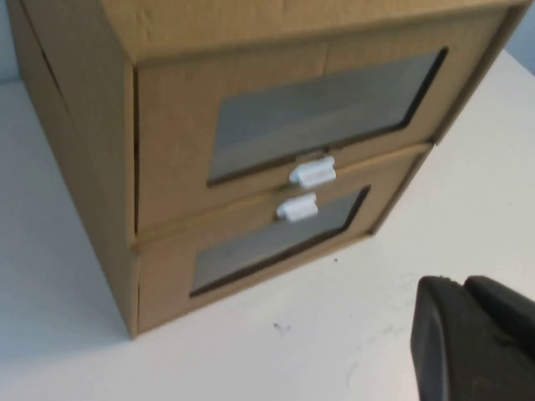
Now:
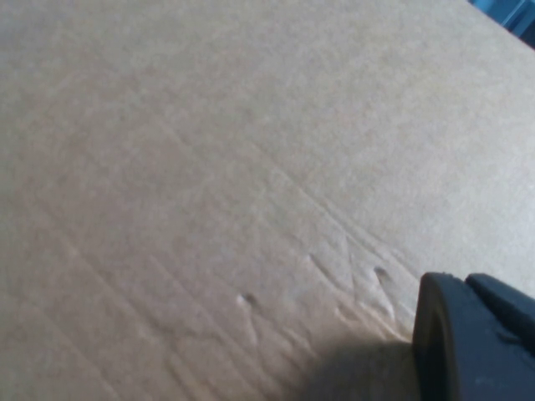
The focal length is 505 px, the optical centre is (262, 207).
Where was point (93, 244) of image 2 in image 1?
out of view
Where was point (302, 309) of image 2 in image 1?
out of view
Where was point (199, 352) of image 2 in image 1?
out of view
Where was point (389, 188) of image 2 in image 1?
out of view
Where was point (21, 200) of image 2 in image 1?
out of view
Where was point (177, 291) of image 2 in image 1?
out of view
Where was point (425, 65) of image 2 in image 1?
out of view
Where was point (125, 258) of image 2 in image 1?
out of view
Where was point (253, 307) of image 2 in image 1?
out of view
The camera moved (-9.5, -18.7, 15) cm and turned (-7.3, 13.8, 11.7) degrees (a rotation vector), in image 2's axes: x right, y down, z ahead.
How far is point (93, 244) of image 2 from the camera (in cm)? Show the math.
In image 1: out of view, so can't triangulate
Depth by eye ≈ 11.3 cm
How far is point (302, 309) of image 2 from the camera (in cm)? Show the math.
In image 1: out of view, so can't triangulate
Depth by eye ≈ 12.0 cm
